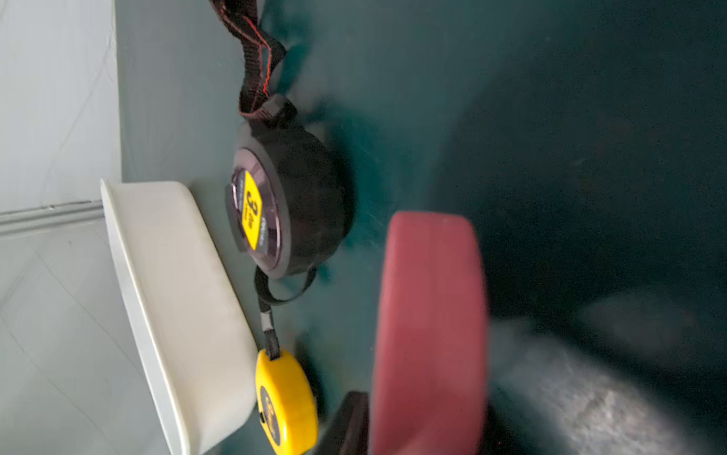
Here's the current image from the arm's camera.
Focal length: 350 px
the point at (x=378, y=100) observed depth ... 14 centimetres
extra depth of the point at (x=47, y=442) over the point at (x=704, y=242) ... 61 centimetres
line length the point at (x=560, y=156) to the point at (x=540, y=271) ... 3 centimetres
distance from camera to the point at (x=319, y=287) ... 21 centimetres
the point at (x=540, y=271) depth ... 10 centimetres
